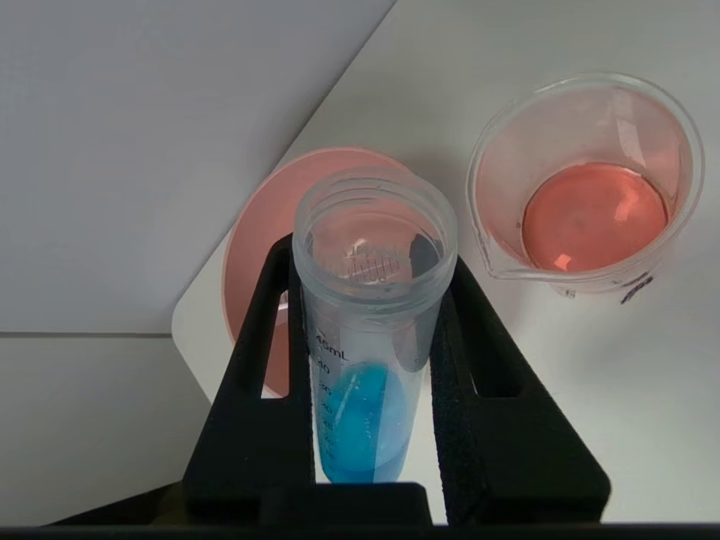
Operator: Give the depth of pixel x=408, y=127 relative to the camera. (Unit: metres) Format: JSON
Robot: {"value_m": 0.342}
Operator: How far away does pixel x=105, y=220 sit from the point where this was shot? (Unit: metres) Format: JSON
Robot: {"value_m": 0.317}
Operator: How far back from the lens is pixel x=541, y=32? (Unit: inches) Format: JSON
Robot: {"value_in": 12.1}
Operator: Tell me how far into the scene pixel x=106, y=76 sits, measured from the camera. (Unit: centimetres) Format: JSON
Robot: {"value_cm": 25.5}
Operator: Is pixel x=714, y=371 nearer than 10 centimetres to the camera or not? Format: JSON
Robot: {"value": false}
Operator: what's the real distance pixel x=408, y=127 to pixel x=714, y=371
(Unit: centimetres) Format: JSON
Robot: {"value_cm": 22.5}
